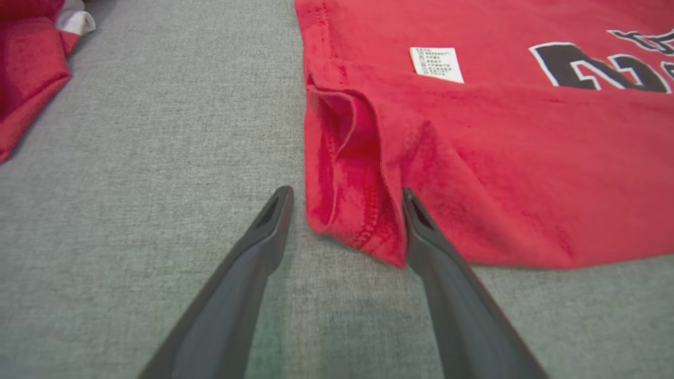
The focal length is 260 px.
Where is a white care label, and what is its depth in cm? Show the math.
Location: (434, 59)
Opposite edges: (414, 64), (458, 65)
Apparent size = √((458 − 414)² + (65 − 64)²) = 44 px
Physical size ≈ 2.5 cm
Distance from the camera = focal length × physical size / apparent size = 260 × 2.5 / 44 = 14.8 cm
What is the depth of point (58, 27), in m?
0.141
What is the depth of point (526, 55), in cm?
14.7
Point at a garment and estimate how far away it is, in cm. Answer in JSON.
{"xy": [527, 149], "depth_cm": 11.5}
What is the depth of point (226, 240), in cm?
9.8
